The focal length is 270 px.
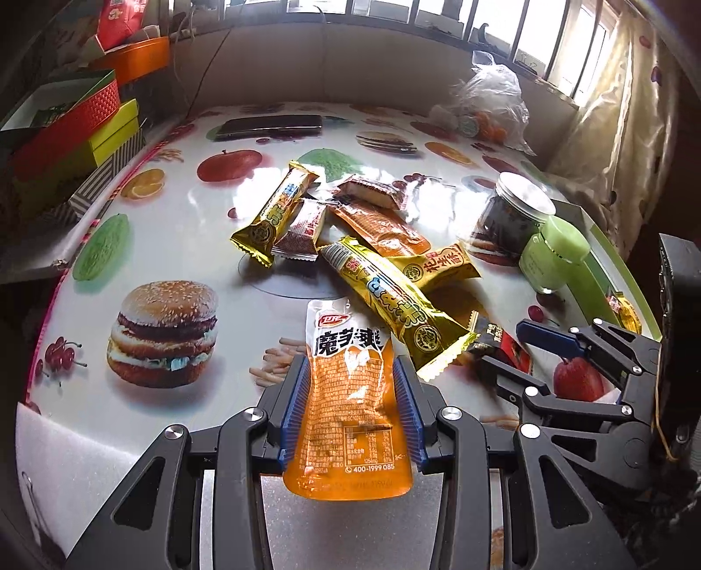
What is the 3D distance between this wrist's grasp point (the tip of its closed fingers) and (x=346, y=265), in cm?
6.9

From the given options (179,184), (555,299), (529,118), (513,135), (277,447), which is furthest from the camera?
(529,118)

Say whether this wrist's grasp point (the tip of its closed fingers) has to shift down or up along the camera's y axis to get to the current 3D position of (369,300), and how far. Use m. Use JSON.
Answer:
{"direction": "up", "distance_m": 0.032}

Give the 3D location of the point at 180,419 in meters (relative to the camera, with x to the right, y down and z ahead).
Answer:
(-0.098, 0.073, 0.123)

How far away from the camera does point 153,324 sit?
0.502 ft

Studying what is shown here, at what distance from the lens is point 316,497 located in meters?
0.084

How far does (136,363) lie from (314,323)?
0.128 m

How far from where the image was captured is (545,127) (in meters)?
0.523

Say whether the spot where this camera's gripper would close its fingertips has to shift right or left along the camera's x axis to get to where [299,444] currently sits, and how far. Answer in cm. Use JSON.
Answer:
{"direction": "left", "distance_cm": 2.0}

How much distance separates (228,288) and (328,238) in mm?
89

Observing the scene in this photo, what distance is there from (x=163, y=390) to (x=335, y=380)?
0.110 m

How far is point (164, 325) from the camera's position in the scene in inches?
6.06

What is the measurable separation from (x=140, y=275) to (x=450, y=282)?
252 mm

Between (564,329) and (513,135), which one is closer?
(564,329)

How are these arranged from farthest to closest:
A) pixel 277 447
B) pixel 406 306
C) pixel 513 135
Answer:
pixel 513 135
pixel 406 306
pixel 277 447

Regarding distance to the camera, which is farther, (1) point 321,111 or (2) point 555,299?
(1) point 321,111

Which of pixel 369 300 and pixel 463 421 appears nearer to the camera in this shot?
pixel 463 421

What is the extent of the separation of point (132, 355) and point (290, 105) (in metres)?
0.527

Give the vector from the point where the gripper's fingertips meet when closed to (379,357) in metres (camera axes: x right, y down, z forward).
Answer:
(0.016, -0.003, 0.003)

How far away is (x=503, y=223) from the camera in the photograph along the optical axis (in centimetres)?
23.0

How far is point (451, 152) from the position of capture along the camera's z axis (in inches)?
14.77

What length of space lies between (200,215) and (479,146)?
509 millimetres

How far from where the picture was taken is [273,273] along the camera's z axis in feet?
0.623

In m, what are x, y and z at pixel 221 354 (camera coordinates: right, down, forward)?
(-0.078, 0.037, 0.151)

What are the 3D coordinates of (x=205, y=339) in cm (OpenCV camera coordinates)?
(-9.2, 2.9, 15.5)

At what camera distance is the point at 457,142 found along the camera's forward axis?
16.39 inches

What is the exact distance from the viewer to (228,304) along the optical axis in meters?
0.171
